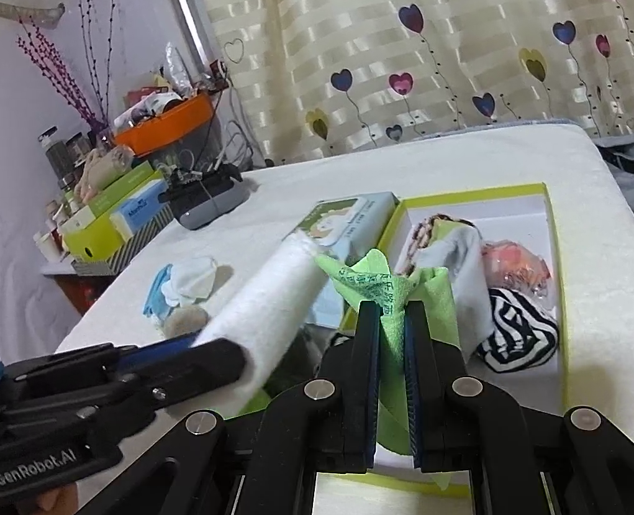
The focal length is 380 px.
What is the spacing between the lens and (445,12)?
1.825ft

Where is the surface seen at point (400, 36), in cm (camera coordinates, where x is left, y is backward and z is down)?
(-15.7, -67.0, -44.5)

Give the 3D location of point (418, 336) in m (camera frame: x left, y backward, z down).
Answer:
(-0.027, -0.100, 0.022)

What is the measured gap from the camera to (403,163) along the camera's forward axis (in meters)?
0.543

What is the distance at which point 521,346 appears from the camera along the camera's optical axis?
7.94 inches

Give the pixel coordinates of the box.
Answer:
(551, 228)

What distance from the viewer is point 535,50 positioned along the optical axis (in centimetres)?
56.3

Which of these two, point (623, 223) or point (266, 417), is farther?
point (623, 223)

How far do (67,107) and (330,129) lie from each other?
3.400 feet

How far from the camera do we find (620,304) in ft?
0.682

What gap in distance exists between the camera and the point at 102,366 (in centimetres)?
15.8

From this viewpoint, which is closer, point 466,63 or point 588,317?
point 588,317

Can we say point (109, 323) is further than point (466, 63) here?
No

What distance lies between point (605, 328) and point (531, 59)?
617 millimetres

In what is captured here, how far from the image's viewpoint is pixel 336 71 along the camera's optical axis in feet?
2.347

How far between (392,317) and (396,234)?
258 millimetres

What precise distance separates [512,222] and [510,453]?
1.067 feet

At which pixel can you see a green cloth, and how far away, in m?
(382,297), 0.125 m

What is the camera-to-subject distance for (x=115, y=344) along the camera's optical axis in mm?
452
